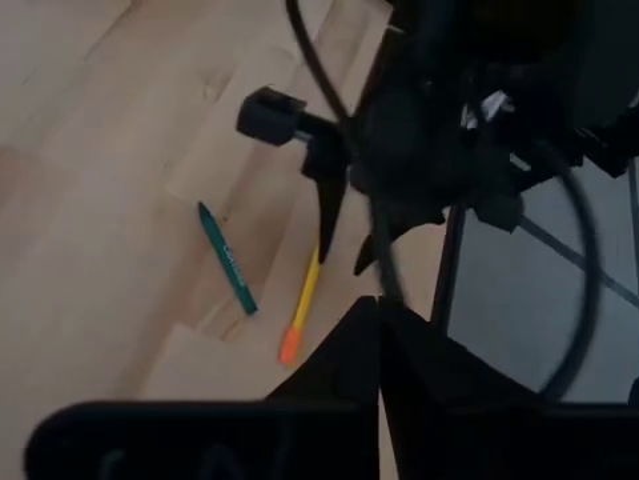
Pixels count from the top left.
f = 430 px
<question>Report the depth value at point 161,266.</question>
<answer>~0.294 m</answer>
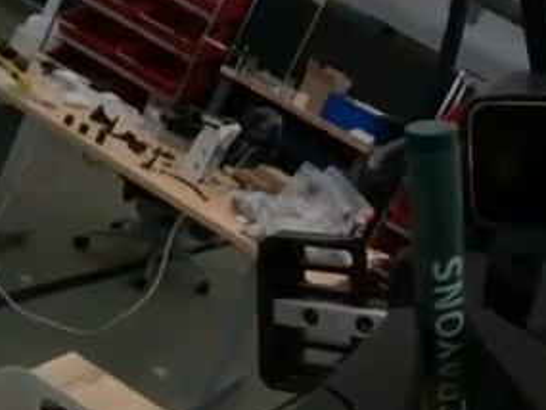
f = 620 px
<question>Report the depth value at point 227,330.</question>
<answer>~2.911 m</answer>
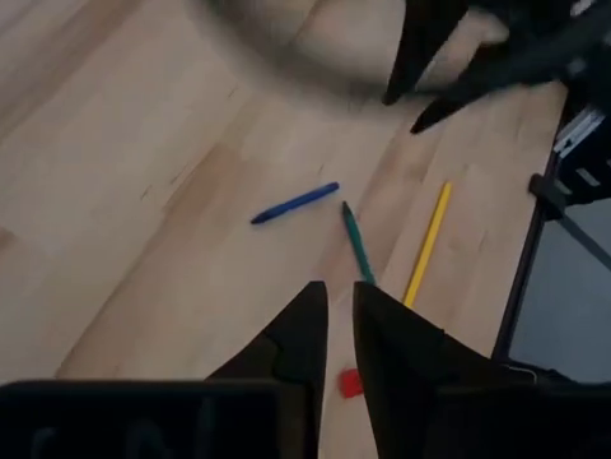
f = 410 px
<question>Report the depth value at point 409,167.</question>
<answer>~0.420 m</answer>
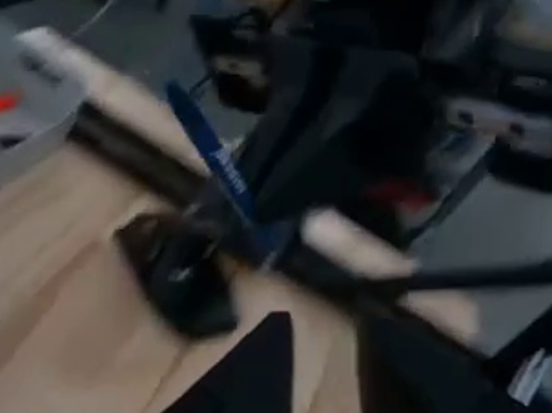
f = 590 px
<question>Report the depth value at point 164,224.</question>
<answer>~0.625 m</answer>
